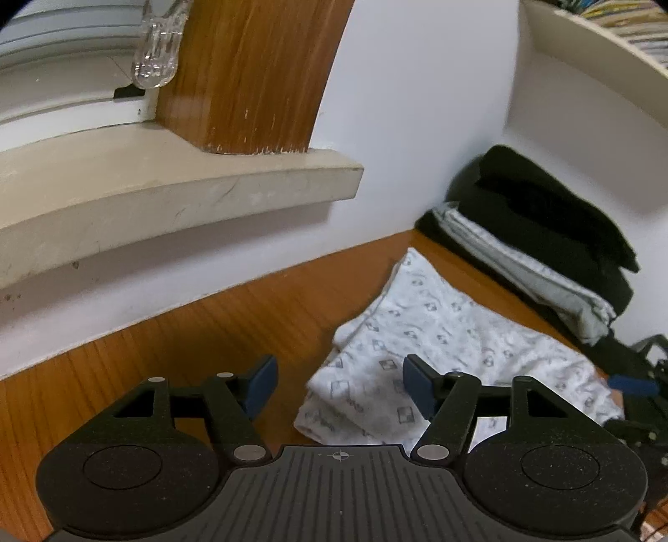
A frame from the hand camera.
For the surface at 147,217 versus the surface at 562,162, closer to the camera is the surface at 147,217.
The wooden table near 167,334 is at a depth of 0.188 metres.
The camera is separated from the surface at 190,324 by 0.201 metres.
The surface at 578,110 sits 0.468 metres from the camera.
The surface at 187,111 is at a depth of 0.153 metres.
